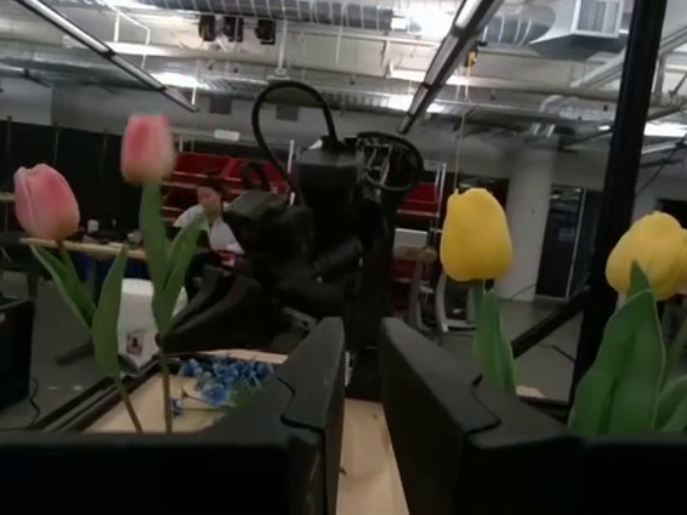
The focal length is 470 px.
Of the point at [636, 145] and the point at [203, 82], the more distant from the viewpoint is the point at [203, 82].
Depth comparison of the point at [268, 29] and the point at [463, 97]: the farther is the point at [463, 97].
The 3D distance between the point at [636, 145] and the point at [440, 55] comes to 2.81 meters.
